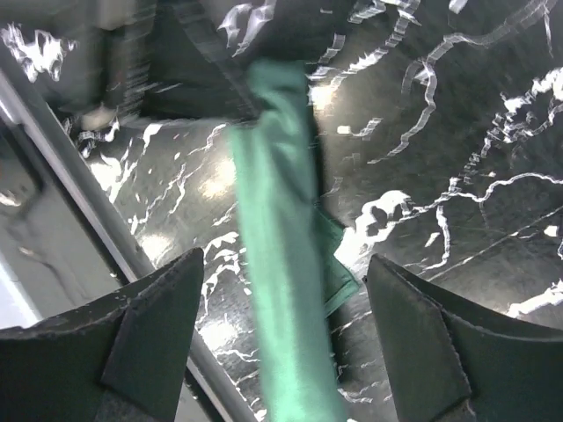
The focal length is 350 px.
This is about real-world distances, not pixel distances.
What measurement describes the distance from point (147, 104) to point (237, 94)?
4.9 centimetres

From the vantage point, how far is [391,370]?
0.116 m

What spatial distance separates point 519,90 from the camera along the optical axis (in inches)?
7.71

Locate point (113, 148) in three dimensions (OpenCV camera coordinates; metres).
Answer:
(-0.146, -0.057, 0.291)

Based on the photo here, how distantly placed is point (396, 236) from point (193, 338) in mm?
191

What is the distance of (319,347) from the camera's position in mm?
224

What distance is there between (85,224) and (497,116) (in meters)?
0.336

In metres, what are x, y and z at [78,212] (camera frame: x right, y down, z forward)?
(-0.190, -0.002, 0.315)

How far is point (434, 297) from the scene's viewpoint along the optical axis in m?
0.093

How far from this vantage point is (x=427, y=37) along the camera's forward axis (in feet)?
0.676

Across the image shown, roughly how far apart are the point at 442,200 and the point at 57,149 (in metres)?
0.326

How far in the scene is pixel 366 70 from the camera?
0.220 meters

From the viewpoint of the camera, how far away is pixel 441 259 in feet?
0.731

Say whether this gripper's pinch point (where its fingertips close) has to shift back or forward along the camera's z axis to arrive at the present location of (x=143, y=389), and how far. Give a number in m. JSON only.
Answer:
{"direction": "back", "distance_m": 0.058}

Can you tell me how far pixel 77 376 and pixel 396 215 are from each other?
0.660ft

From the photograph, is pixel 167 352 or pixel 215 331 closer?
pixel 167 352

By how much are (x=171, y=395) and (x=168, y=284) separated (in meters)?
0.038

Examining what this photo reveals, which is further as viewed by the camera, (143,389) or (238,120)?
(238,120)

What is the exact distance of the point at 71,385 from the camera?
0.061m

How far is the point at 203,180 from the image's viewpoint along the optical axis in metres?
0.269

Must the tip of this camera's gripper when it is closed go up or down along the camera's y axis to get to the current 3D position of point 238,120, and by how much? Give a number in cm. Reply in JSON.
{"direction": "up", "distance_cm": 7.7}

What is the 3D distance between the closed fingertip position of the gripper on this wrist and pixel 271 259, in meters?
0.073

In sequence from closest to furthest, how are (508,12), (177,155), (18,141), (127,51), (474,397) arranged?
(474,397)
(127,51)
(508,12)
(177,155)
(18,141)

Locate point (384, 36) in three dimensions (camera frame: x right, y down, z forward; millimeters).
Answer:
(62, -111, 213)

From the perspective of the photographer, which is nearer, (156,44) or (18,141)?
(156,44)

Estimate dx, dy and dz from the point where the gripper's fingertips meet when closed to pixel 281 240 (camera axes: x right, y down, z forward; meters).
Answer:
(0.000, -0.003, 0.070)

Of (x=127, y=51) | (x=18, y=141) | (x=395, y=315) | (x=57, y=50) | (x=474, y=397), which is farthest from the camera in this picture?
(x=18, y=141)
